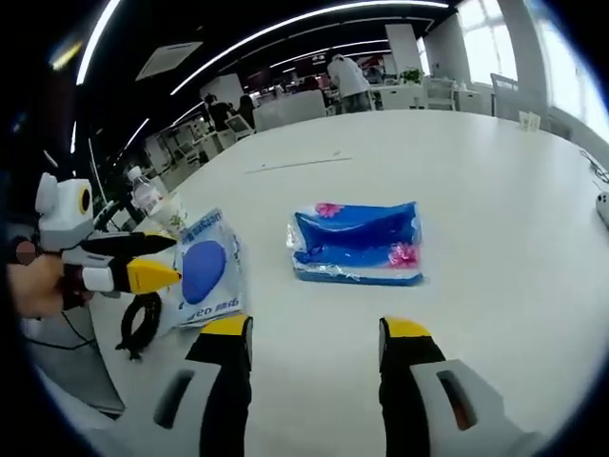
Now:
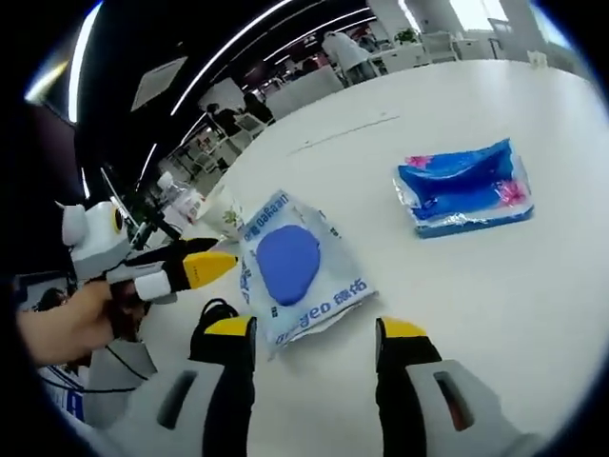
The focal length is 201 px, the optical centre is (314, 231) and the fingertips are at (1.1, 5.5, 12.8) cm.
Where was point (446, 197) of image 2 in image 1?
[335, 248]
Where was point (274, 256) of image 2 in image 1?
[195, 263]
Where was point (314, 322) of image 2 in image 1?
[196, 319]
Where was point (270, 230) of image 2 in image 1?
[200, 241]
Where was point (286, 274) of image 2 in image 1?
[197, 280]
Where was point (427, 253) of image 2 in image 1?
[298, 292]
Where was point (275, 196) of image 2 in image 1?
[212, 212]
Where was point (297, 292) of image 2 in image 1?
[199, 296]
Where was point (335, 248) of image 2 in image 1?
[233, 269]
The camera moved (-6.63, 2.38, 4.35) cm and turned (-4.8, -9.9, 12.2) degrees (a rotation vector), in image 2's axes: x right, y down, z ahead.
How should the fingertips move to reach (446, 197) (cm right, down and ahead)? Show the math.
In image 1: (335, 248)
Lens distortion: too large to triangulate
Depth ~ 15.7 cm
Right of the camera ~ 12.5 cm
Down from the camera ~ -3.2 cm
Offset = (right, down, depth) - fingertips = (12.5, -3.2, 15.7) - (1.1, 5.5, 12.8) = (11.4, -8.7, 2.9) cm
If I closed now, would that point be between the fingertips? no
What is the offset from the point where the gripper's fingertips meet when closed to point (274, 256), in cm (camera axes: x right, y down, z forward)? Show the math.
In image 1: (195, 263)
Lens distortion: too large to triangulate
Depth ~ 22.9 cm
Right of the camera ~ -4.6 cm
Down from the camera ~ 3.0 cm
Offset = (right, down, depth) - fingertips = (-4.6, 3.0, 22.9) - (1.1, 5.5, 12.8) = (-5.7, -2.5, 10.1) cm
If I closed now, would that point be between the fingertips? no
